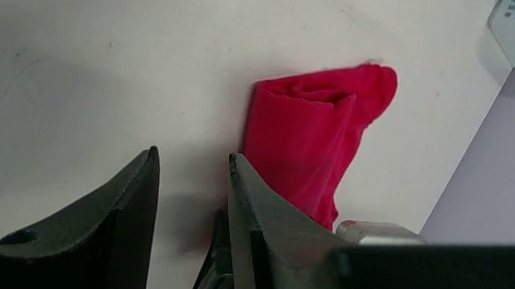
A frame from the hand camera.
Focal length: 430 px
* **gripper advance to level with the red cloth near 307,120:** 12.4 centimetres
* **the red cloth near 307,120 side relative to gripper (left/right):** Right
